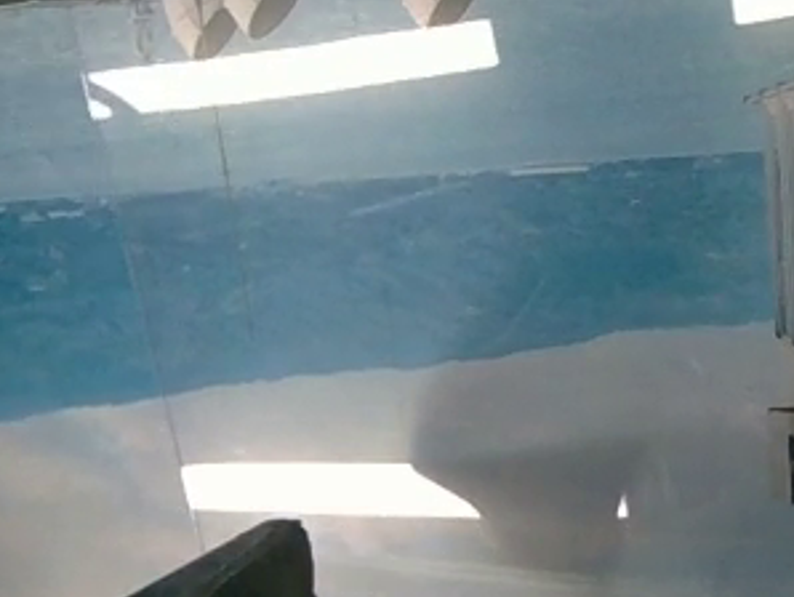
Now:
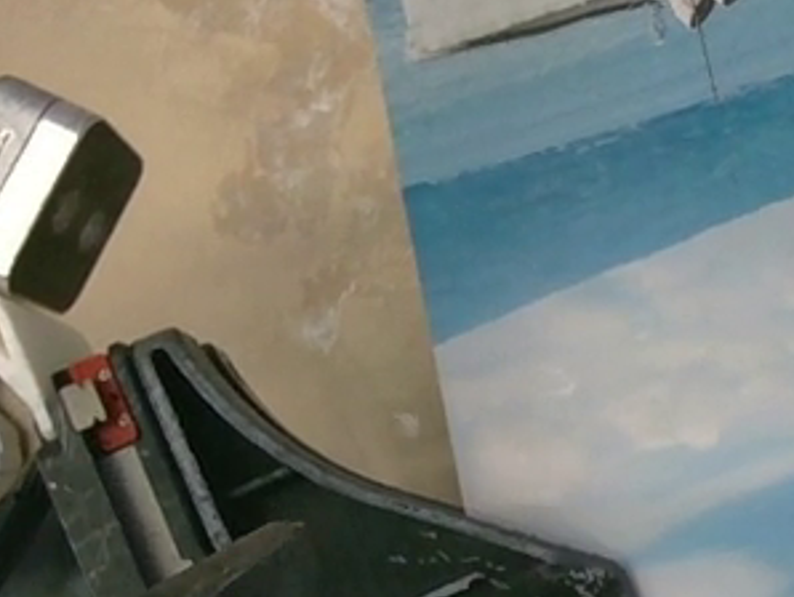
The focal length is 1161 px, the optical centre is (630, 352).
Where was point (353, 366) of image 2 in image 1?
out of view
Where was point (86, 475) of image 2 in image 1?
out of view
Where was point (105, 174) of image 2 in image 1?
moved
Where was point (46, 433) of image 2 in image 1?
out of view
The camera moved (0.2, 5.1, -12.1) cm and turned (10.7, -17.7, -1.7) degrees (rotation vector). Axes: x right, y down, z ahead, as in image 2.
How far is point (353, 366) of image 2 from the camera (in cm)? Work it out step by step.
In image 1: out of view, so can't triangulate
Depth by eye ≈ 35.7 cm
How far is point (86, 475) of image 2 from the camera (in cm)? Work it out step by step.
In image 1: out of view, so can't triangulate
Depth by eye ≈ 23.0 cm
